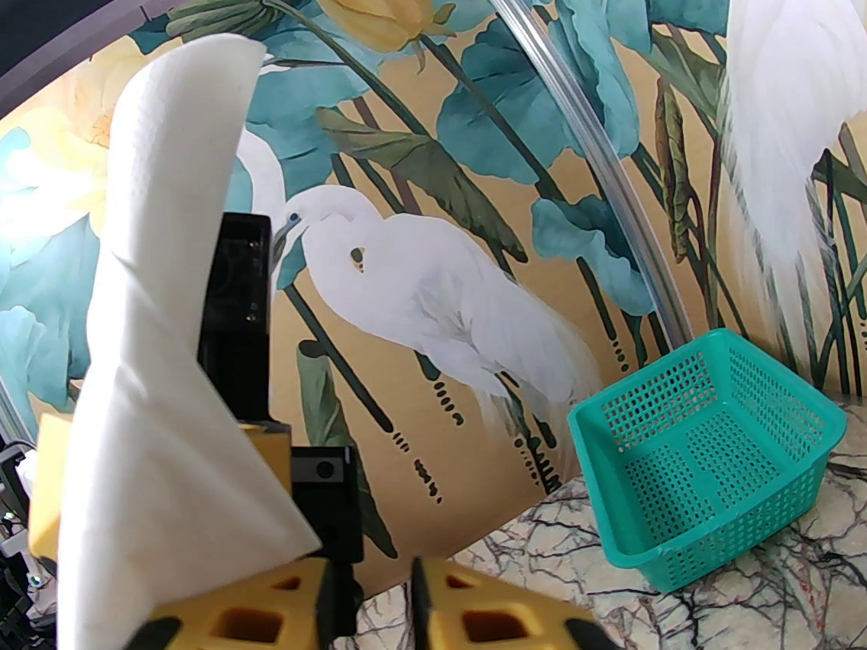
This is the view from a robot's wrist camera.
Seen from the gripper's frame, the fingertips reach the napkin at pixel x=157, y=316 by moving 3.7 centimetres left, 4.4 centimetres up and 0.9 centimetres forward.
